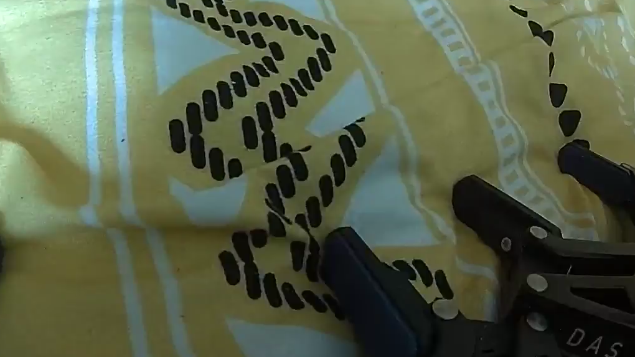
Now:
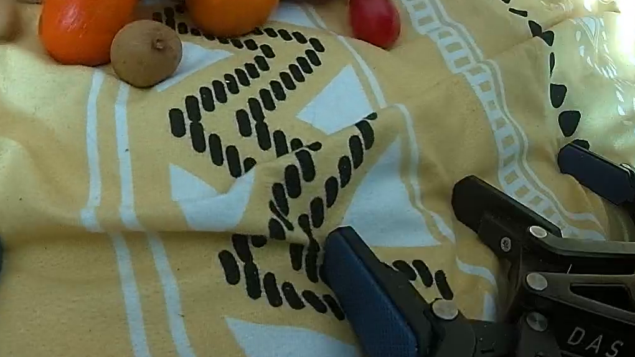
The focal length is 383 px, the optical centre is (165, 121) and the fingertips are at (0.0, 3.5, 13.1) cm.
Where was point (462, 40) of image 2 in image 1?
[463, 39]
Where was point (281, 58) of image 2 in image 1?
[290, 59]
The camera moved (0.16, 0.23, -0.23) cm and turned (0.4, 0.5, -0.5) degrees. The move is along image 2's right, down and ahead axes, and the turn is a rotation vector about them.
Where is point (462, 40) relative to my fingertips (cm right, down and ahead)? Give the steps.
Match in image 1: (463, 39)
Lens distortion: too large to triangulate
Depth ≈ 15.1 cm
Right of the camera ≈ 15.4 cm
Down from the camera ≈ -4.2 cm
From the fingertips = (right, down, depth) - fingertips = (15.4, -4.2, 15.1) - (0.0, 3.5, 13.1) = (15.4, -7.7, 2.0) cm
Would closing now pinch that exact spot? no
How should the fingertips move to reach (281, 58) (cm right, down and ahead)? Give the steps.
Match in image 1: (290, 59)
Lens distortion: small
With the camera's turn undone = (290, 59) rotated by (-0.4, -0.5, 0.5) degrees = (287, 63)
Disparity in x = 287 - 281 = 6 px, too small to triangulate
Depth ≈ 14.2 cm
Right of the camera ≈ 4.5 cm
Down from the camera ≈ -2.5 cm
From the fingertips = (right, down, depth) - fingertips = (4.5, -2.5, 14.2) - (0.0, 3.5, 13.1) = (4.5, -6.0, 1.1) cm
Would closing now pinch that exact spot? no
